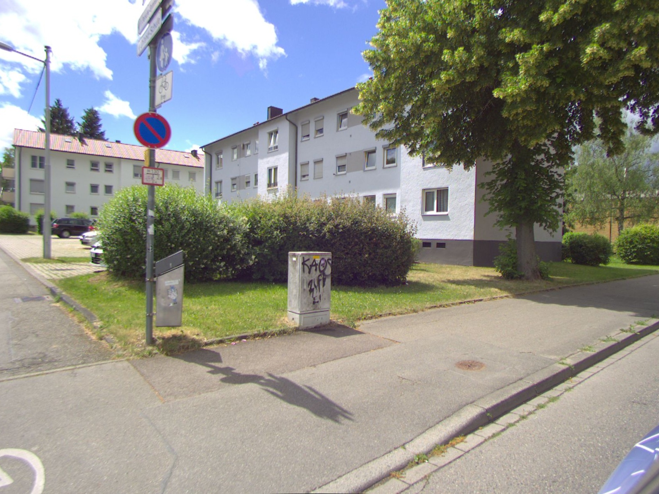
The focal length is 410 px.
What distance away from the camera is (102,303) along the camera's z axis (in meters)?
6.59

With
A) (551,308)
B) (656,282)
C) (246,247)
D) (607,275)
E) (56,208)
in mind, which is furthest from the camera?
(56,208)

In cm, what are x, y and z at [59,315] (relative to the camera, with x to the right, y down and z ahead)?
(-398, 98, 595)

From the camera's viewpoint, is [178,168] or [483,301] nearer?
[483,301]

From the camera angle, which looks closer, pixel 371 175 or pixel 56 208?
pixel 371 175

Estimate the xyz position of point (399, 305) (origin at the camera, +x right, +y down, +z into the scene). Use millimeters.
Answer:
(1308, 1054, 7666)

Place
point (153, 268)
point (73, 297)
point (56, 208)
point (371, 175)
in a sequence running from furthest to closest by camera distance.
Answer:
point (56, 208) > point (371, 175) > point (153, 268) > point (73, 297)

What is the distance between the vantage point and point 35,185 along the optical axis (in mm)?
44557

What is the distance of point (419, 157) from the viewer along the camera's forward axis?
19832 mm

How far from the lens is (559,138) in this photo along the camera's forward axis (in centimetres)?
1289

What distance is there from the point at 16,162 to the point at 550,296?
51815 mm

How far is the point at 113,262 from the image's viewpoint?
8.16 metres

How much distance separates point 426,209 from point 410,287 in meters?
10.1

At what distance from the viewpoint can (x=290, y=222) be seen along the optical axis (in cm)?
994

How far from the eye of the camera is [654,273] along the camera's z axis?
19726 millimetres

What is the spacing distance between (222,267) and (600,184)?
39.2 meters

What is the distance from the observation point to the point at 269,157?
30126 mm

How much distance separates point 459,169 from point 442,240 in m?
3.13

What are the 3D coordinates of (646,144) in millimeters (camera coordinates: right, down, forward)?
(28561, -8906, 37352)

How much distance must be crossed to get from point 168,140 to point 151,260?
378 cm

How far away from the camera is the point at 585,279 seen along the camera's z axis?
14141 mm

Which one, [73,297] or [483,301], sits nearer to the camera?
[73,297]

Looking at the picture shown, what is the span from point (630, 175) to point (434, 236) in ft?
113
